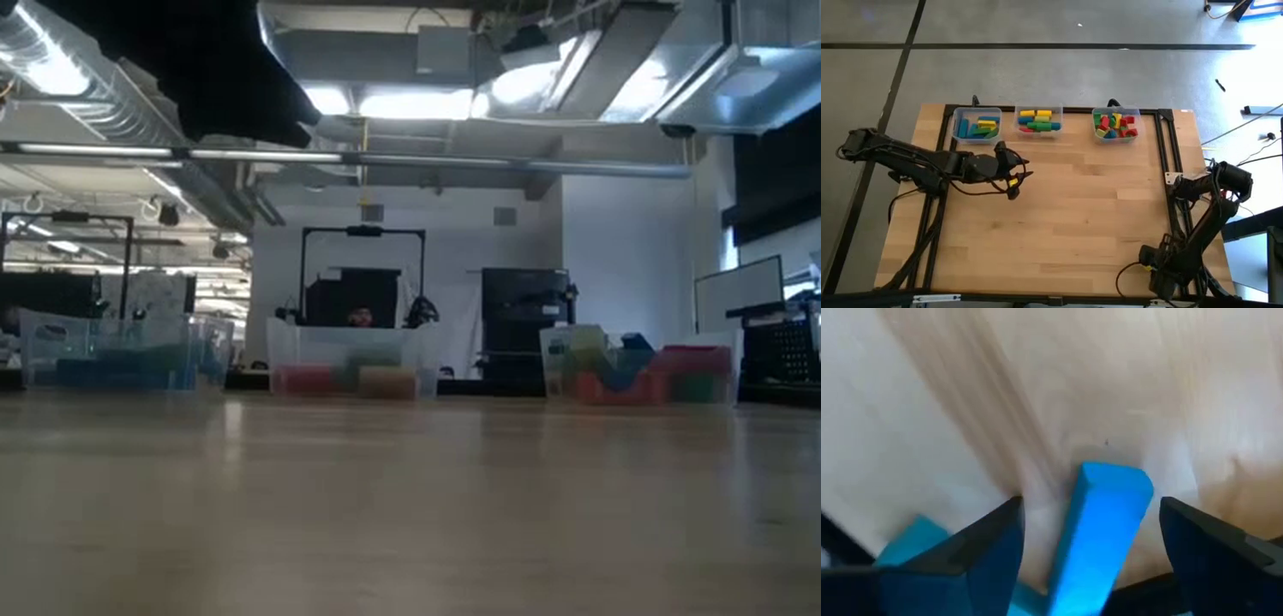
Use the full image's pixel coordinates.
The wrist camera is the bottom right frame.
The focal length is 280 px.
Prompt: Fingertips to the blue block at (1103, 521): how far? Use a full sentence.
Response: Measured from the fingertips, the blue block at (1103, 521) is 11 mm away.

